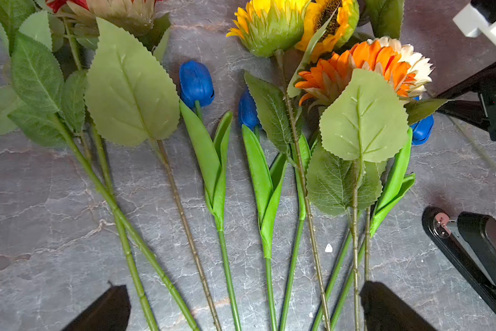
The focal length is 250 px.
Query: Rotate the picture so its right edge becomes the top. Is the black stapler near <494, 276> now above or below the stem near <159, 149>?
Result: above
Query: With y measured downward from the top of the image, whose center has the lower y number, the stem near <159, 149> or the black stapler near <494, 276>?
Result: the stem
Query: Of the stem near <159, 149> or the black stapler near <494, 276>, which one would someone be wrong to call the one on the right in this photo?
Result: the stem
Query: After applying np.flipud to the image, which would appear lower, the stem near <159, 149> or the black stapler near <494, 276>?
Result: the stem
